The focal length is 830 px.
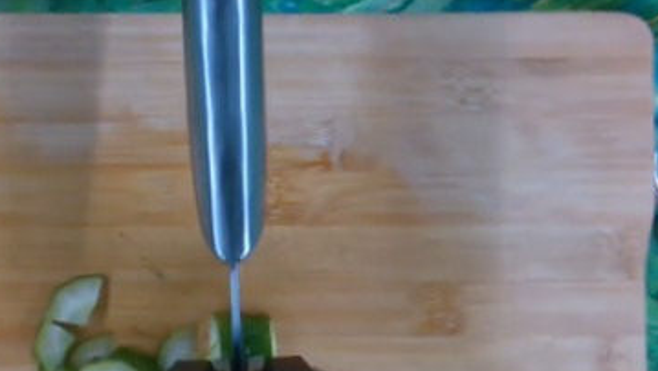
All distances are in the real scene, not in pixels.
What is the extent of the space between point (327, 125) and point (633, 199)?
0.379 feet

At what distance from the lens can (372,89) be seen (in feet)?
1.013

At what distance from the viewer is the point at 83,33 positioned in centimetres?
29.8

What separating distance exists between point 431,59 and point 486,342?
10.6cm

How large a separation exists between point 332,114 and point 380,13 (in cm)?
4.5

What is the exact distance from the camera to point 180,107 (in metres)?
0.301

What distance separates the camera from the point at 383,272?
12.15 inches

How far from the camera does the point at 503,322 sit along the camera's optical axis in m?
0.313

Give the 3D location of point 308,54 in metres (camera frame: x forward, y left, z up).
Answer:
(0.307, 0.007, 0.049)

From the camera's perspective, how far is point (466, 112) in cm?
31.2

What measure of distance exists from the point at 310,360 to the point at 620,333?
114 mm

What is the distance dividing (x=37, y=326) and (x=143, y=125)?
83mm

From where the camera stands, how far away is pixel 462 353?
0.312 metres

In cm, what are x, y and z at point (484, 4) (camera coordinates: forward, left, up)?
(32.3, -5.9, 6.9)

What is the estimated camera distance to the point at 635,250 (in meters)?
0.318

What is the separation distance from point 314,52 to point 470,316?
0.370 ft

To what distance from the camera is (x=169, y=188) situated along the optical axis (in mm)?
301

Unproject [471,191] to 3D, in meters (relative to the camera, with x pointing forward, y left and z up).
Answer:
(0.312, -0.052, -0.002)
